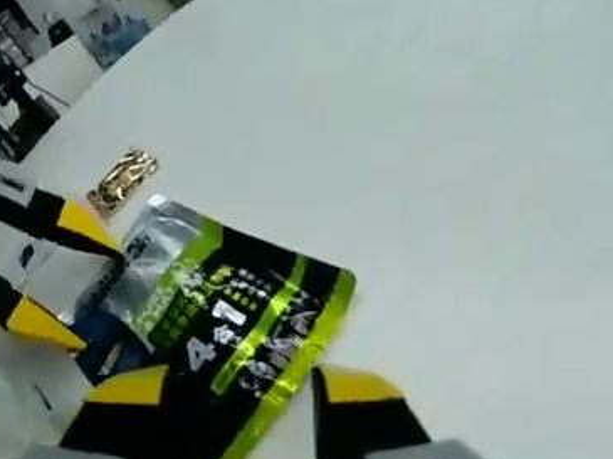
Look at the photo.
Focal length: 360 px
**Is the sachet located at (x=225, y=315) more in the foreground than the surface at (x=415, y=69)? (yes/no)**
Yes

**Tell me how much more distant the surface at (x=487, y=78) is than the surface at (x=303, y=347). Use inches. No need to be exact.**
2 in

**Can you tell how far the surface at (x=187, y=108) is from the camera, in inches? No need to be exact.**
12 in

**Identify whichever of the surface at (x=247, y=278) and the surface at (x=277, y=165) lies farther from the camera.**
The surface at (x=277, y=165)

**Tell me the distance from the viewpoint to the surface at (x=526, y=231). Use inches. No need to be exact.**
5 in

